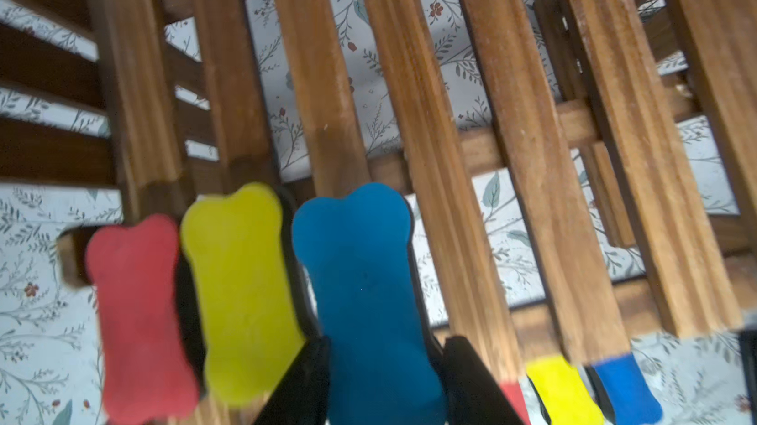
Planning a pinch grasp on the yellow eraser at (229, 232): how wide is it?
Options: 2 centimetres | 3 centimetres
3 centimetres
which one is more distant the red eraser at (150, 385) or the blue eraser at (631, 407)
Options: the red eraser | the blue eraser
the blue eraser
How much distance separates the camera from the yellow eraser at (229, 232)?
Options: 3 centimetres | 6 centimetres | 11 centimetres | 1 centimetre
11 centimetres
